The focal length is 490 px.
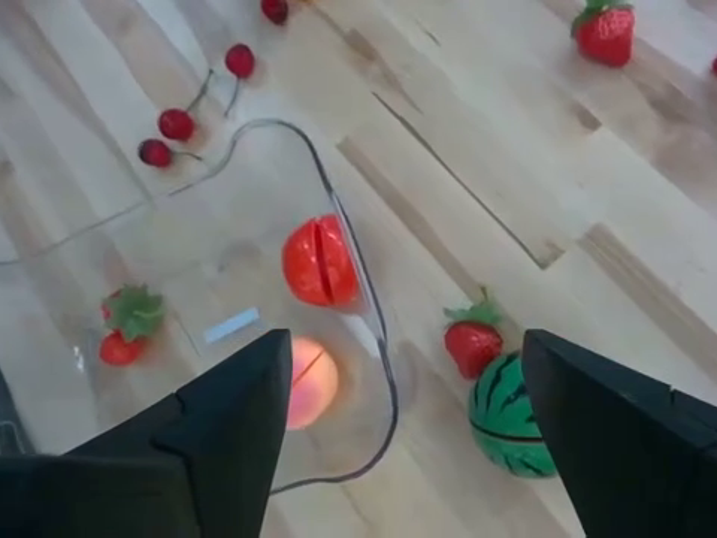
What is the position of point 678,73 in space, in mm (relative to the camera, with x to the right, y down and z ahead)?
(193, -117, 284)

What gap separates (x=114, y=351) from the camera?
346mm

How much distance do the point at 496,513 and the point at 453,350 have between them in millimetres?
96

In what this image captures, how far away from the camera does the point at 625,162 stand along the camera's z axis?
0.932 ft

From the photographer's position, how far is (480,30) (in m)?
0.33

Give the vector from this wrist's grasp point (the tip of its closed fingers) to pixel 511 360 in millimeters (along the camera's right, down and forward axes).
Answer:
(62, 28, 132)

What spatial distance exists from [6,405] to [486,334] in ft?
1.21

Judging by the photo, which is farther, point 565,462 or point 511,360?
point 511,360

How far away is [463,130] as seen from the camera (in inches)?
12.48

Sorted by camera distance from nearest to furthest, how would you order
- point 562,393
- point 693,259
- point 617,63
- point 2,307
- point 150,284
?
point 562,393 < point 693,259 < point 617,63 < point 150,284 < point 2,307

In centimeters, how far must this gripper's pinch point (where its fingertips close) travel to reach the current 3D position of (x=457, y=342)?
16.8

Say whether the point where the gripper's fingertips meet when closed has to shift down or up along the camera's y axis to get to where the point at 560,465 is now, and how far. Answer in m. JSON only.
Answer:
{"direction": "down", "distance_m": 0.019}

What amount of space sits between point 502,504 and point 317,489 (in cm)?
11.2

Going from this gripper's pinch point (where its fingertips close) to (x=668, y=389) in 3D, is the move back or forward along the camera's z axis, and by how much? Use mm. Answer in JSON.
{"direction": "back", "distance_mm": 34}

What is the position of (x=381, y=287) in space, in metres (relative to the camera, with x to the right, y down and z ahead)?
(0.015, 0.012, 0.315)

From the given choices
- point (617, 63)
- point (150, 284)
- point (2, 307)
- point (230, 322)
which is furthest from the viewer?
point (2, 307)

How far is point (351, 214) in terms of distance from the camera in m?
0.33

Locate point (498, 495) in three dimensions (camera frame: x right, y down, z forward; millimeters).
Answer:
(80, 129, 274)

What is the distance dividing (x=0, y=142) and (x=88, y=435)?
0.908ft

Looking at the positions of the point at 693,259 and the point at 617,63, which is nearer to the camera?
the point at 693,259

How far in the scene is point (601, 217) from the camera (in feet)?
0.93

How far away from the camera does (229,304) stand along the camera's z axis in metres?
0.34

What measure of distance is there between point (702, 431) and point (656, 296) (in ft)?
0.79

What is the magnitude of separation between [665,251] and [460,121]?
14.7 cm

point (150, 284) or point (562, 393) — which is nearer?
point (562, 393)

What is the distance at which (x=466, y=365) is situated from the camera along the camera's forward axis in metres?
0.27

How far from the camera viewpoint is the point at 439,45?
333 millimetres
